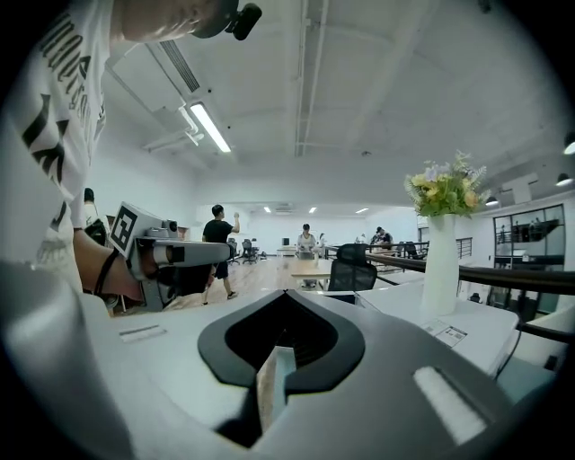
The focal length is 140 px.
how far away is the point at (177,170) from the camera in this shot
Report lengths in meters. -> Roughly 2.648 m.
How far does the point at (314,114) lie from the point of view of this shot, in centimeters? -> About 213.5 cm from the camera.
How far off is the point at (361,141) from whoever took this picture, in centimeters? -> 268.0 cm, roughly.
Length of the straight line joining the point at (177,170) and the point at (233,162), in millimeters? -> Somewhere around 1466 mm.
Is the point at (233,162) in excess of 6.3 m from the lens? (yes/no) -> no
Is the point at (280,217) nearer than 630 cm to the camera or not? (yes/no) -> yes
